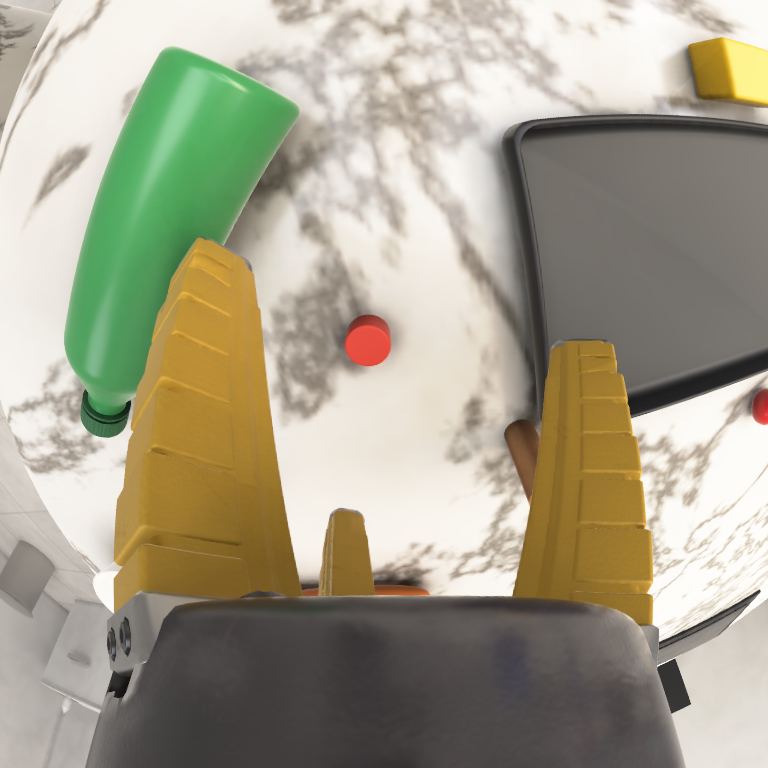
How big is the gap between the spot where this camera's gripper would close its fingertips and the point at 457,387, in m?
0.068

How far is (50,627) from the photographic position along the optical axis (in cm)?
216.5

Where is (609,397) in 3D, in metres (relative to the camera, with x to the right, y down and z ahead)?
(0.058, 0.004, 0.090)

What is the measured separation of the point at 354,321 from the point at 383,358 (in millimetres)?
21

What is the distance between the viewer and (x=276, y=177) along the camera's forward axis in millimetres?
140

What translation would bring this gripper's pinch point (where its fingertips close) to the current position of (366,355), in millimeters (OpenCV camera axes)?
(-7, -17, 33)

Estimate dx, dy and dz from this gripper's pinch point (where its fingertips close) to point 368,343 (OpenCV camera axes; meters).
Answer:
(-0.006, -0.022, 0.030)

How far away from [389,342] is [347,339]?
0.71 inches

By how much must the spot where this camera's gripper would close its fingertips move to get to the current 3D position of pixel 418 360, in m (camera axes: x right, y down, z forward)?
(0.017, -0.016, 0.049)

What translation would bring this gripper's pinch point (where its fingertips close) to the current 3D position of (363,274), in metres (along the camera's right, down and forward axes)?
(-0.009, -0.052, 0.027)

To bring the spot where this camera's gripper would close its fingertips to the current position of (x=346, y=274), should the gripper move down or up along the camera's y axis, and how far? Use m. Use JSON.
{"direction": "up", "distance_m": 0.052}

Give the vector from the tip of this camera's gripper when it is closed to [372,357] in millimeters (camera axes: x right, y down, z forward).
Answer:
(-5, -16, 34)

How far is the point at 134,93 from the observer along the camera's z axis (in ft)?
0.372

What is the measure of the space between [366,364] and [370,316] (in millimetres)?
21

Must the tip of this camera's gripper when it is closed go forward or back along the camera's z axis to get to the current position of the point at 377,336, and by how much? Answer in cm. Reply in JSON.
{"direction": "forward", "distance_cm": 2.9}

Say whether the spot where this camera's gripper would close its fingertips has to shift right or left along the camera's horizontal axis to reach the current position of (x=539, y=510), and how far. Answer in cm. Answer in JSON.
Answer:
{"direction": "right", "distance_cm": 3.1}

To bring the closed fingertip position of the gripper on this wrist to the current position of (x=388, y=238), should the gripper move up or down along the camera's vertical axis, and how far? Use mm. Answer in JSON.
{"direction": "up", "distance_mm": 65}

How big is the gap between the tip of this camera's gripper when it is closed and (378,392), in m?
0.059

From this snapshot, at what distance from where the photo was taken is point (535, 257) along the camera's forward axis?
139mm

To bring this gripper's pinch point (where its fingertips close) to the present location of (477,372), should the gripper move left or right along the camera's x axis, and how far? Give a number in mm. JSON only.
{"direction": "right", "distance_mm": 46}
